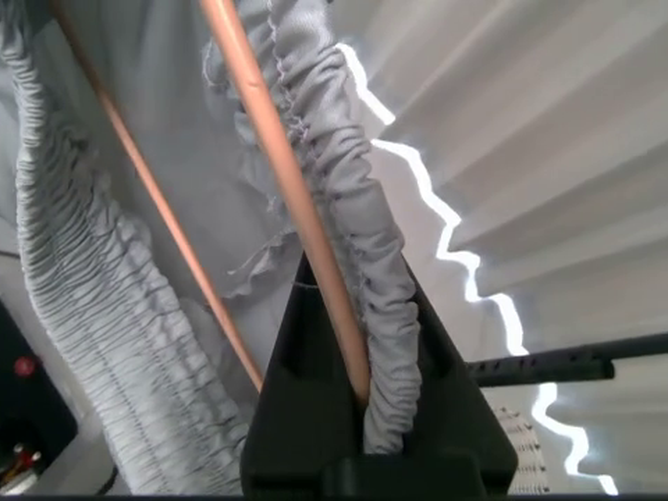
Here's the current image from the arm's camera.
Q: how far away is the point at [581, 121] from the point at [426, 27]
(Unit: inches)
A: Just about 19.6 in.
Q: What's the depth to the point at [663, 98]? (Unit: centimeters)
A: Depth: 91.6 cm.
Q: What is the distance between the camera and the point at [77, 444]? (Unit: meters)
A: That's 0.672 m.
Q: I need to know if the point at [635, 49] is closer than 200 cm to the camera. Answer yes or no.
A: Yes
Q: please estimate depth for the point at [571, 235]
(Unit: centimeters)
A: It's about 117.6 cm away.
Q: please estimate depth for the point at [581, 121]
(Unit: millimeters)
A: About 1053 mm from the camera.
